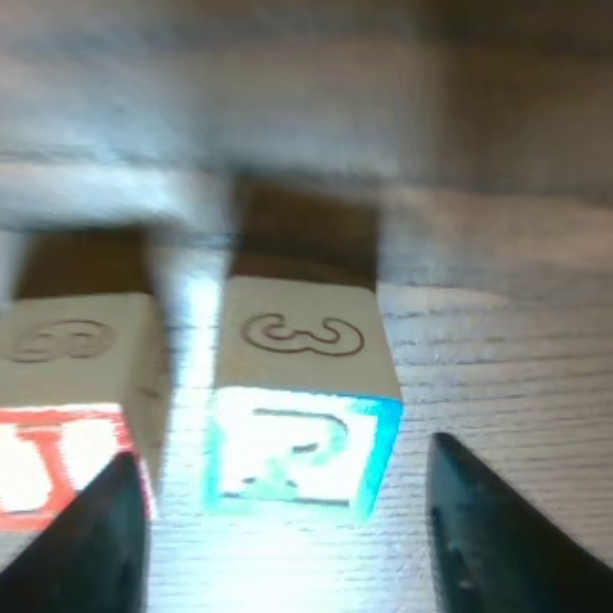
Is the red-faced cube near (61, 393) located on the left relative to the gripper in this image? Yes
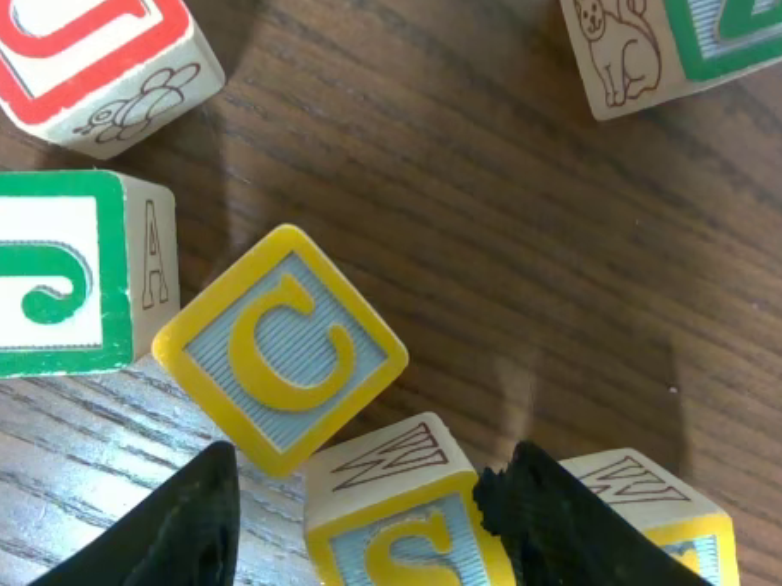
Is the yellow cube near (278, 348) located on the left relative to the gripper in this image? Yes
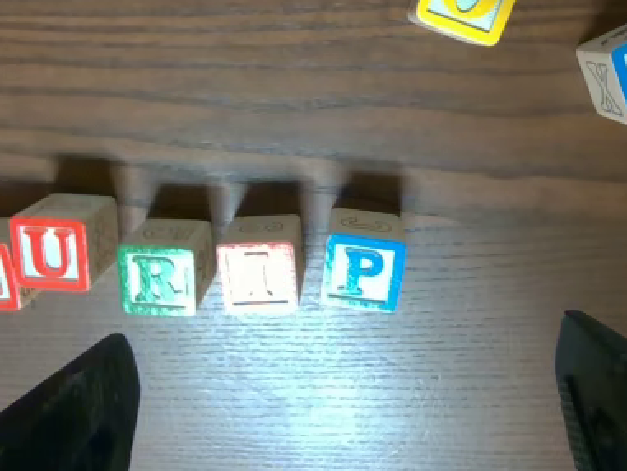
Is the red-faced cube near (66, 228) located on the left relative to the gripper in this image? Yes
